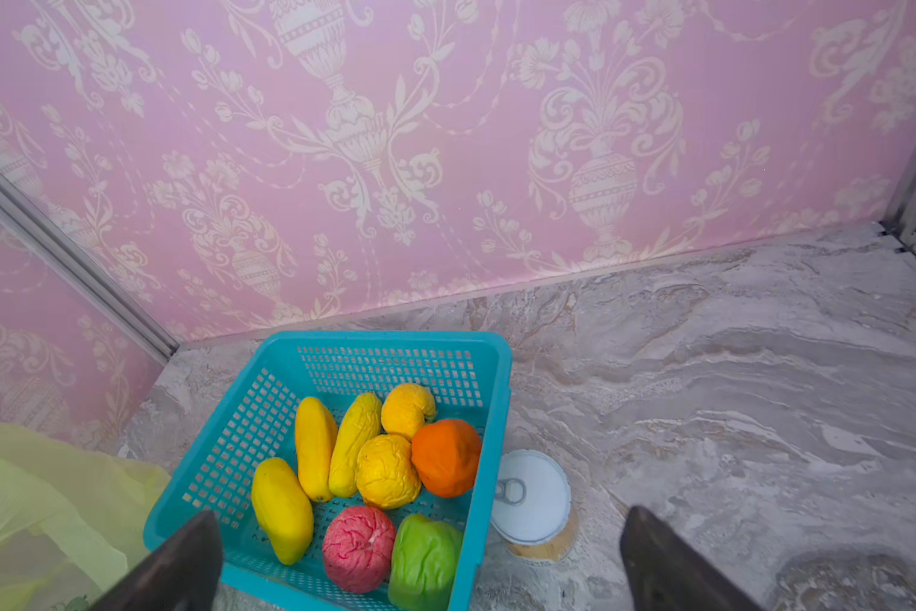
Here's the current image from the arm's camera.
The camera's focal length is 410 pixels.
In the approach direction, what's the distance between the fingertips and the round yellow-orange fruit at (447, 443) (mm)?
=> Still 232 mm.
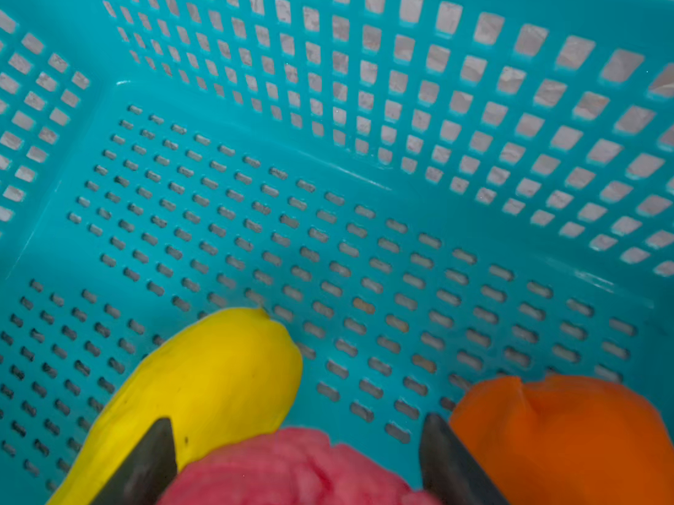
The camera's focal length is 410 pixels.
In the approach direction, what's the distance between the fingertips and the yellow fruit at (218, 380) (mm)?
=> Still 33 mm.
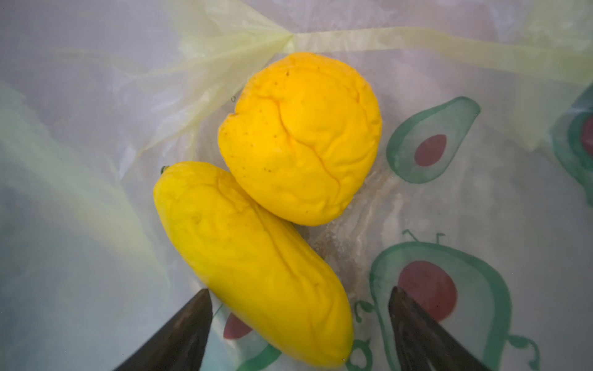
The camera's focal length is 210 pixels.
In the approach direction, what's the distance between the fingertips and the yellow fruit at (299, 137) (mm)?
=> Still 16 mm.
